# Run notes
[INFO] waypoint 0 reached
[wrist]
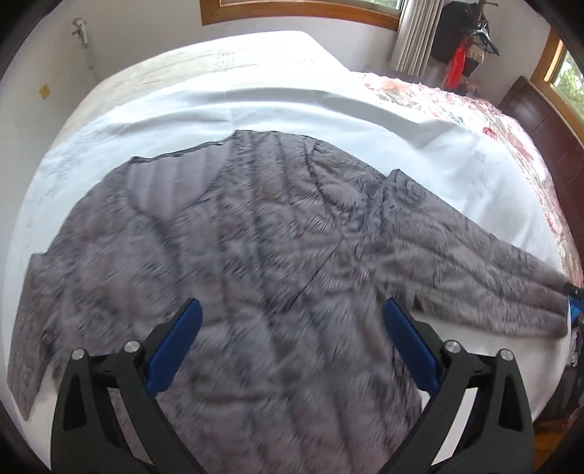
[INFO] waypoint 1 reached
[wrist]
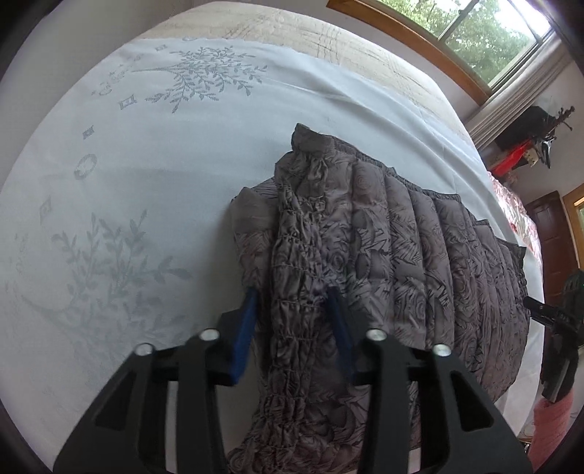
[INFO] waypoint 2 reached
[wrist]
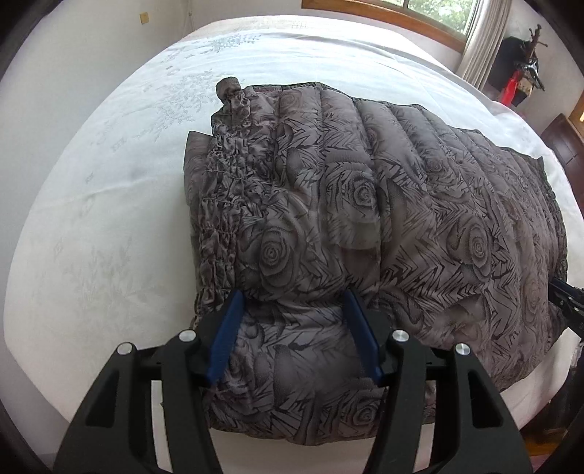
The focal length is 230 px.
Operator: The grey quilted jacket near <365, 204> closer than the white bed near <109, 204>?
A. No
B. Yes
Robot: B
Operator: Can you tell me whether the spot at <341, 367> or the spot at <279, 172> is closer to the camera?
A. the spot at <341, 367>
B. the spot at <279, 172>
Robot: A
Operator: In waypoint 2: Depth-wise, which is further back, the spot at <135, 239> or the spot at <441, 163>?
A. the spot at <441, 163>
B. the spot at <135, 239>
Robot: B
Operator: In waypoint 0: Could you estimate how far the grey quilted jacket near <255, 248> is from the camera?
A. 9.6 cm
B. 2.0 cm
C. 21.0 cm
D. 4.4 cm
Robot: C
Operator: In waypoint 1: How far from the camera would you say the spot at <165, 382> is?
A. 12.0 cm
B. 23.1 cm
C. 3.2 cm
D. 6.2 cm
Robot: D
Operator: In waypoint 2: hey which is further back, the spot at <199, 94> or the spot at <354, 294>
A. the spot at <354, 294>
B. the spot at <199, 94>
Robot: B
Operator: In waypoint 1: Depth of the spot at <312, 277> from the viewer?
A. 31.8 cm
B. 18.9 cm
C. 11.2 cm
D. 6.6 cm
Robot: C
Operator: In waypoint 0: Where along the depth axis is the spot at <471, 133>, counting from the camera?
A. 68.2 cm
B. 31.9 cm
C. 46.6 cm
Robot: B
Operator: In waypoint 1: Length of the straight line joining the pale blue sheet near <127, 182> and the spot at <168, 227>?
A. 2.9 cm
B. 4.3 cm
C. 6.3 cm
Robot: C
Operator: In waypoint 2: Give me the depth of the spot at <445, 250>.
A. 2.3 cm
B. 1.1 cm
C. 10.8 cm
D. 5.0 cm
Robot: C
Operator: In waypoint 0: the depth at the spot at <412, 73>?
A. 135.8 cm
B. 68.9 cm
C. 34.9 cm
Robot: A
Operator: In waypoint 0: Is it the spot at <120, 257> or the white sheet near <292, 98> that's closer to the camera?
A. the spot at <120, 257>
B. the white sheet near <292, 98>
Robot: A
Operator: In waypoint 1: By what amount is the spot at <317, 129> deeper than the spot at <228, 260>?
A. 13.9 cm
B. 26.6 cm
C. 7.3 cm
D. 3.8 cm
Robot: C
